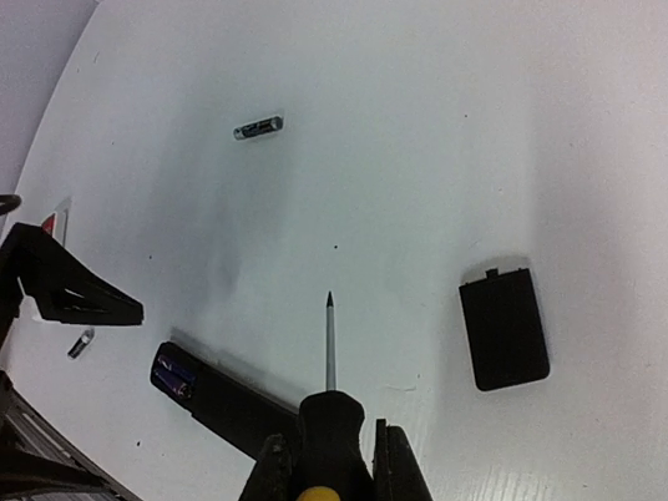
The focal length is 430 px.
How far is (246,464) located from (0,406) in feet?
0.512

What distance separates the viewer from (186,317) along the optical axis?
312 millimetres

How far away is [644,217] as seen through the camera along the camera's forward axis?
0.181m

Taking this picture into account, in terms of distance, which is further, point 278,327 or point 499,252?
point 278,327

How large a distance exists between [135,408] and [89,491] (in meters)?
0.183

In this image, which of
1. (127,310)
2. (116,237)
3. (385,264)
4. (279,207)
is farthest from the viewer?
(116,237)

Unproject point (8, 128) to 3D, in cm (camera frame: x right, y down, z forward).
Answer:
(-59.5, -21.6, 60.3)

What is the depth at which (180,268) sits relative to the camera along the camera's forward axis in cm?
32.9

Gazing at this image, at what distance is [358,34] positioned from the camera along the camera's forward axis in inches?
12.08

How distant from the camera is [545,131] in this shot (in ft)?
0.718

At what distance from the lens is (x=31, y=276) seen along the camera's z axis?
194 mm

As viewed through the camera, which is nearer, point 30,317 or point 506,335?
point 506,335

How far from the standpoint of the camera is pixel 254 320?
0.919 feet

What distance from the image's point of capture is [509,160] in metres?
0.226

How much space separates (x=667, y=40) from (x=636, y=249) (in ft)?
0.465

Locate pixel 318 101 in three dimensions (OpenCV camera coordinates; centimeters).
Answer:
(-1.2, -11.1, 30.6)

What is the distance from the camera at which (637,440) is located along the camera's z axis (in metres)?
0.157

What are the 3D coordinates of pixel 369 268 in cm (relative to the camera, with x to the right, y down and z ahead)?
(2.1, 1.1, 25.1)

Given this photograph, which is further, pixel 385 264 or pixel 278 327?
pixel 278 327

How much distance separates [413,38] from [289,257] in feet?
0.591

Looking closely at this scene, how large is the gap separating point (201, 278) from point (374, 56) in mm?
211

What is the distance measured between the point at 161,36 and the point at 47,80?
388 millimetres

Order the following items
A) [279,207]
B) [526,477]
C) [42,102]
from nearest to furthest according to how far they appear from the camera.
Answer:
[526,477] → [279,207] → [42,102]
